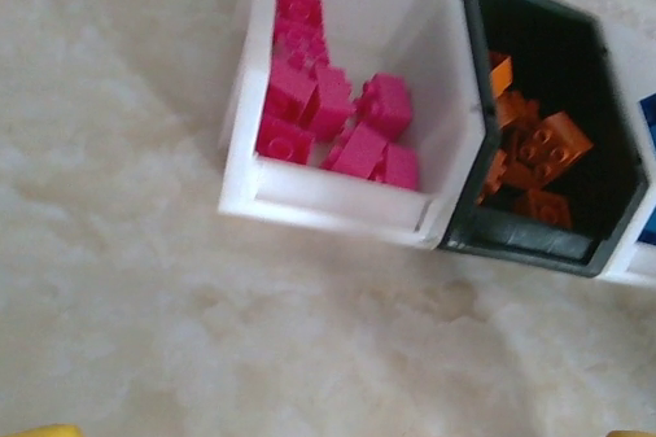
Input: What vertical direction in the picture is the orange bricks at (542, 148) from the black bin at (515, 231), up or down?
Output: up
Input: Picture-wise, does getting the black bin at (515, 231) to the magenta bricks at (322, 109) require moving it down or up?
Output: up
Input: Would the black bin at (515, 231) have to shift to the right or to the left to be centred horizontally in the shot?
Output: left
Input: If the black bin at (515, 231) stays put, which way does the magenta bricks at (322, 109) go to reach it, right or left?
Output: right
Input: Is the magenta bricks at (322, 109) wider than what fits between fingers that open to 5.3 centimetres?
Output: no
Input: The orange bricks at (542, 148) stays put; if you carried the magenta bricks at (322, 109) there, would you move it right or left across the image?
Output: right
